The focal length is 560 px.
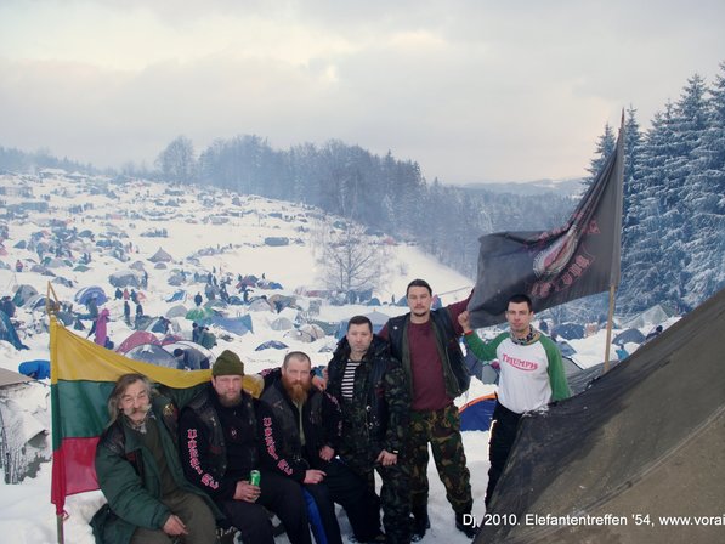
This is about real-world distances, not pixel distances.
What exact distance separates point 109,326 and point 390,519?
24532 millimetres

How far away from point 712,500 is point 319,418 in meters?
3.00

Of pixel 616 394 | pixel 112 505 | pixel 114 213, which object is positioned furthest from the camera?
pixel 114 213

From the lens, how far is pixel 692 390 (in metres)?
2.21

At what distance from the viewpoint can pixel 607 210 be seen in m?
5.06

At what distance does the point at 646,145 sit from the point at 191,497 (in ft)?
98.5

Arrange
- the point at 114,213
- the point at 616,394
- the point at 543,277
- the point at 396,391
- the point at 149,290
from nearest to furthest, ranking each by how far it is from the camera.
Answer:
the point at 616,394
the point at 396,391
the point at 543,277
the point at 149,290
the point at 114,213

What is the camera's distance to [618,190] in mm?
4998

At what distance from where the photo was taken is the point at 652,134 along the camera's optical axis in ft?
95.3

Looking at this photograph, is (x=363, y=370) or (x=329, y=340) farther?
(x=329, y=340)

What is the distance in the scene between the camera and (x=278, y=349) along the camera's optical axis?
882 inches

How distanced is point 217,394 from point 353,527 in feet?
5.01

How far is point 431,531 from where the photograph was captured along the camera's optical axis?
14.9ft

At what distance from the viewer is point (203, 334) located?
20576 mm

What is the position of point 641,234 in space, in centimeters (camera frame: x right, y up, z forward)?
(1379, 183, 2754)

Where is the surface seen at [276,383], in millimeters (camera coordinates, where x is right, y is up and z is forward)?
(-674, -869, 4384)

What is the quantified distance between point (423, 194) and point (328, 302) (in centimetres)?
4064

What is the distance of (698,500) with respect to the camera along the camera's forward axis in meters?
1.87

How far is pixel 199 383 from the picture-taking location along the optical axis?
4.46 metres

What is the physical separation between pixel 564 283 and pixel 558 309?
2884 cm

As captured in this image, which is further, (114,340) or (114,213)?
(114,213)

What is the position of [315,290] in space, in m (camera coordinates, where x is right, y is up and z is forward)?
(-3.51, -1.40, 41.59)

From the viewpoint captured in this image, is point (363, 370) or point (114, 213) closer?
point (363, 370)
